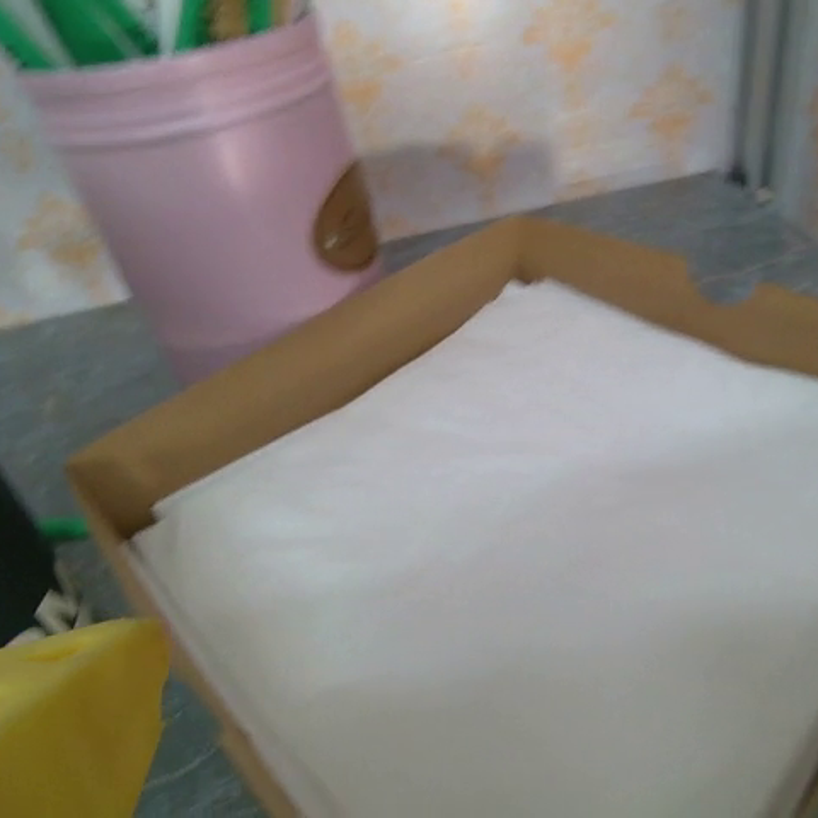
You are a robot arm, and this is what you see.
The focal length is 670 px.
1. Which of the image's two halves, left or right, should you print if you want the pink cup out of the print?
right
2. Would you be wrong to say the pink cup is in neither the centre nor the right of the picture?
no
